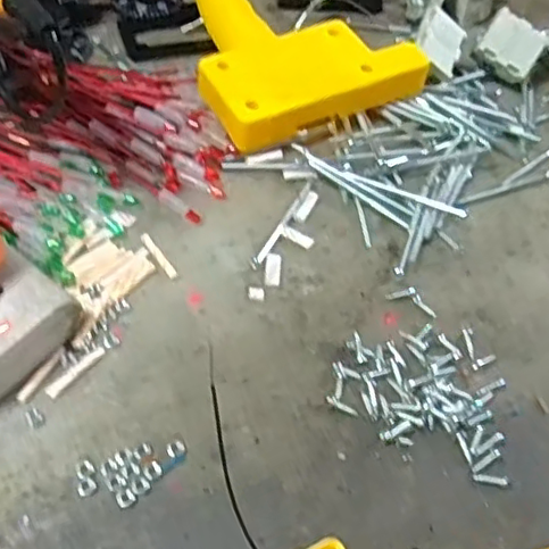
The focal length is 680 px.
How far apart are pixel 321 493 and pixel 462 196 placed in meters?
0.192

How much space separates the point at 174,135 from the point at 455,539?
0.247 metres

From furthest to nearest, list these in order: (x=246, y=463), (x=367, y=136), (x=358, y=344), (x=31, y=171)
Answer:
1. (x=367, y=136)
2. (x=31, y=171)
3. (x=358, y=344)
4. (x=246, y=463)

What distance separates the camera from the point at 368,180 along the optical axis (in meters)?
0.386

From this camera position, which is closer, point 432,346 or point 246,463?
point 246,463

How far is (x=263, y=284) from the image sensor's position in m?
0.339

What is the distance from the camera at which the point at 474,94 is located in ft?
1.459

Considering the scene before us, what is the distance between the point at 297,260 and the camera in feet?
1.152

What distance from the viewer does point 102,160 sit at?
37.6 centimetres

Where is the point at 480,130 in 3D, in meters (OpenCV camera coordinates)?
(0.122, -0.086, 0.417)

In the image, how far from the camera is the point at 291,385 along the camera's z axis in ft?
1.001

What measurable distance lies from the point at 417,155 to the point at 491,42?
9.8 centimetres

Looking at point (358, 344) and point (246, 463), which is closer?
point (246, 463)

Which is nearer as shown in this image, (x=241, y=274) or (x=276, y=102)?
(x=241, y=274)

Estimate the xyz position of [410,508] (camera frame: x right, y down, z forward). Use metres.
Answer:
(0.055, 0.094, 0.275)

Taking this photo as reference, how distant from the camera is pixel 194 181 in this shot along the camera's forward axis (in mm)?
373

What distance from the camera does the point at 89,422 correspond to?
285mm

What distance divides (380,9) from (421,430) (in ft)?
1.091

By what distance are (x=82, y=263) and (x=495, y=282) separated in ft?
0.687

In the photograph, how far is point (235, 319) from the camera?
0.325 meters

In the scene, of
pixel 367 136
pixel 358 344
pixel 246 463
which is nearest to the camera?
pixel 246 463

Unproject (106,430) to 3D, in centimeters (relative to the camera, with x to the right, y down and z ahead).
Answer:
(-7.1, 6.6, 28.3)

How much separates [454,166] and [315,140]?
0.081 metres
